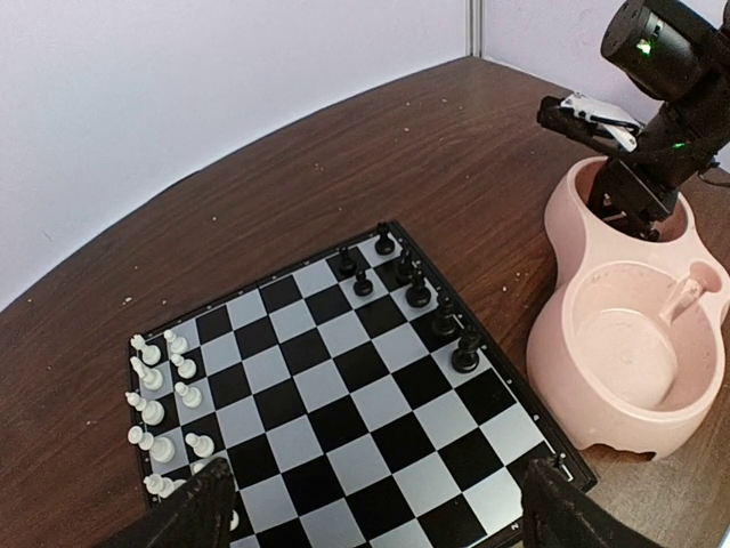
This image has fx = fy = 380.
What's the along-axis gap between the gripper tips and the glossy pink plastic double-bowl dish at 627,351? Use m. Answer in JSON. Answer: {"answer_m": 0.150}
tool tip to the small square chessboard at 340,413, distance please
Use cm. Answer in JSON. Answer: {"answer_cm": 15.9}
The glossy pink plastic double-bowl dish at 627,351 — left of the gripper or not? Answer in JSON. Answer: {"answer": false}
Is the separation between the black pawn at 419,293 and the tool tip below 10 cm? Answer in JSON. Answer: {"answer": false}
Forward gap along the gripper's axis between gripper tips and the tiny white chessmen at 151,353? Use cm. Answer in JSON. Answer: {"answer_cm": 16.9}
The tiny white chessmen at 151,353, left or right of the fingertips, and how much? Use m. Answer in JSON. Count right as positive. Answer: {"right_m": -0.192}
